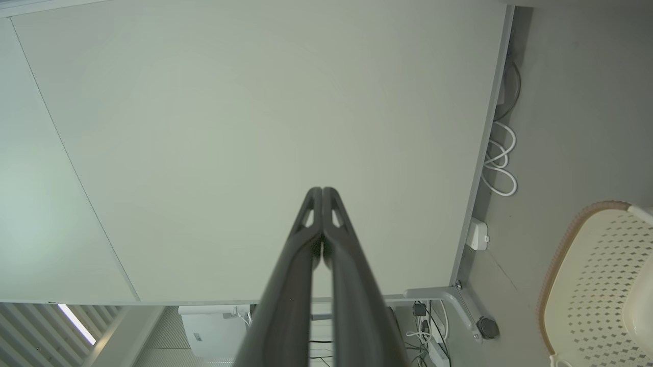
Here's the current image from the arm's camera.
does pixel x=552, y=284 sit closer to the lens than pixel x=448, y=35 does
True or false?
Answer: True
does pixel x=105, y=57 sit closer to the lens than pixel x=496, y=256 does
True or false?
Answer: True
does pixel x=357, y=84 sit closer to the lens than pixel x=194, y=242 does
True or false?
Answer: True
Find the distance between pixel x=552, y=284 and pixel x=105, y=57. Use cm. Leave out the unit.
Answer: 100.0
